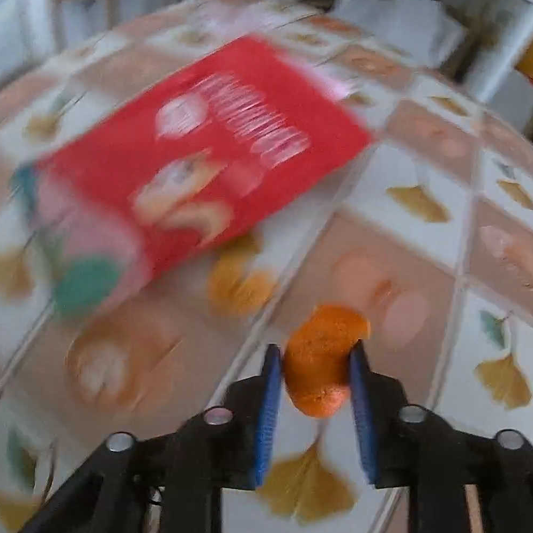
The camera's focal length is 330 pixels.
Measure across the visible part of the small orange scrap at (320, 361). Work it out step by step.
Physical size ≈ 4.4 cm
Opposite edges: (303, 413), (340, 305)
Size in the image = √((340 − 303)² + (413 − 305)²) = 114 px
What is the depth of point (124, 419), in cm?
11.4
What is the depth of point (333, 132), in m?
0.184
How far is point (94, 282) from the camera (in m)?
0.127
